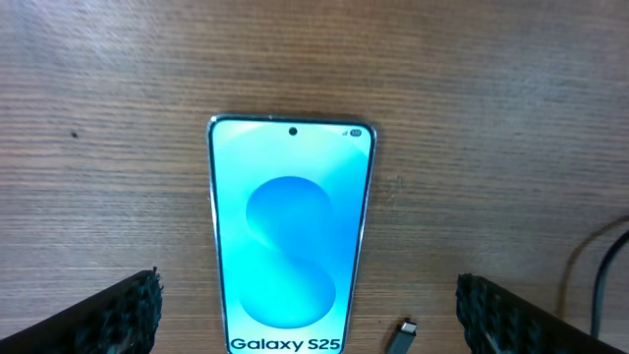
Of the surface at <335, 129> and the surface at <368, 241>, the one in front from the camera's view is the surface at <335, 129>.
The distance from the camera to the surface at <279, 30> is 12 cm.
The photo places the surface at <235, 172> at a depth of 14 cm.
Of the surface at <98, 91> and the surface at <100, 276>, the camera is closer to the surface at <98, 91>.
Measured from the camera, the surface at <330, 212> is 15 cm away.
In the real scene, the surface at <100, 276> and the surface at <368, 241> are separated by 14 cm, point to point.
